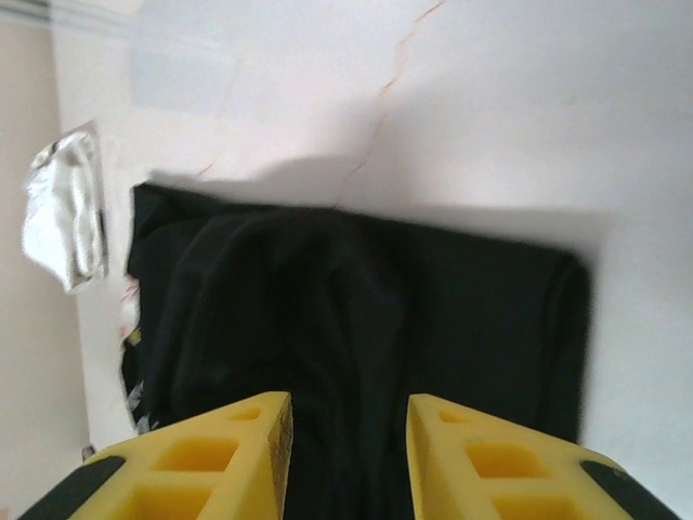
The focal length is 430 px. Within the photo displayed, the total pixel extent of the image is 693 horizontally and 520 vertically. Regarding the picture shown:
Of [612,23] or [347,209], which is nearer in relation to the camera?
[612,23]

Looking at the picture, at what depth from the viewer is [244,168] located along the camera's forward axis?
0.25 m

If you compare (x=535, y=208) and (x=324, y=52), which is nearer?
(x=535, y=208)

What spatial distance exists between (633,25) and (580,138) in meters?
0.03

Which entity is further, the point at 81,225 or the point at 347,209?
the point at 81,225

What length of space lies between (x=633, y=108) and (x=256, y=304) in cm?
14.8

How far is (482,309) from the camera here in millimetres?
145

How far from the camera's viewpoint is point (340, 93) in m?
0.19

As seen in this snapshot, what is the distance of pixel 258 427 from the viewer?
0.07m

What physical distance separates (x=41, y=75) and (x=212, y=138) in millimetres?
578

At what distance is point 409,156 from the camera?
0.16 meters

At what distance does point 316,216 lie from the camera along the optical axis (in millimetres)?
172

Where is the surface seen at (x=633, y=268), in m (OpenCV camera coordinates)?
(0.078, 0.002, 0.114)

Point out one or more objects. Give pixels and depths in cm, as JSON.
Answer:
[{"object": "t-shirt", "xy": [357, 303], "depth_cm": 17.0}]

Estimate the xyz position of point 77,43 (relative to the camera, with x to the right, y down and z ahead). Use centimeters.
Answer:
(-31.8, -25.7, 50.1)

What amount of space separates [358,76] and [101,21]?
38.7 cm

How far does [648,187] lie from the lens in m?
0.11

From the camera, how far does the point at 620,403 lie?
0.12 meters
